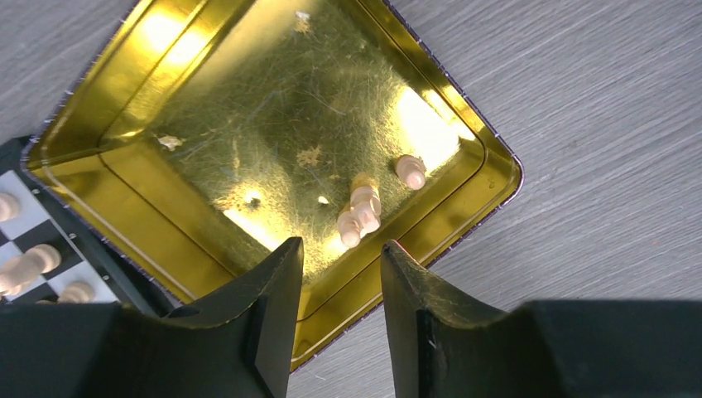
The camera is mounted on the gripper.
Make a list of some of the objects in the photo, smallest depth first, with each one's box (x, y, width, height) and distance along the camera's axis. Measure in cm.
1. white chess piece: [350, 186, 31, 47], 18.7 cm
2. white chess piece: [396, 155, 30, 35], 18.9 cm
3. white chess piece: [337, 210, 26, 38], 19.4 cm
4. white chess piece: [0, 244, 61, 51], 19.4 cm
5. gold metal tray: [27, 0, 495, 369], 20.6 cm
6. black and white chessboard: [0, 171, 129, 132], 21.3 cm

